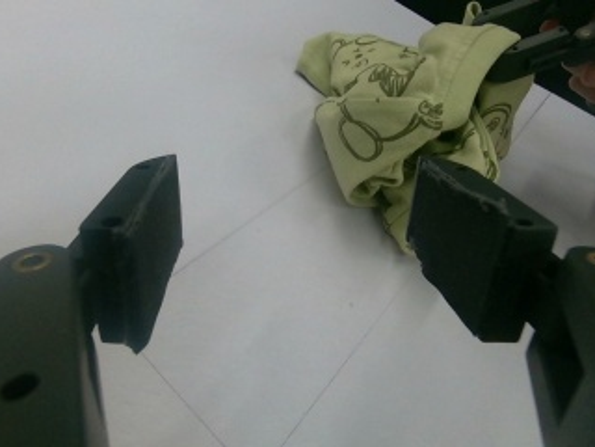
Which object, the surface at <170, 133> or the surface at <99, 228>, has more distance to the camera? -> surface at <170, 133>
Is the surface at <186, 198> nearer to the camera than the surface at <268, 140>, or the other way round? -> surface at <186, 198>
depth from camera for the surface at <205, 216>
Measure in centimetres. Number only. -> 23.4
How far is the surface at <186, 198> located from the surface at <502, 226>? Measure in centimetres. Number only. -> 19.0
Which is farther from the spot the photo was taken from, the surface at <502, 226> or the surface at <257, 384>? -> surface at <257, 384>
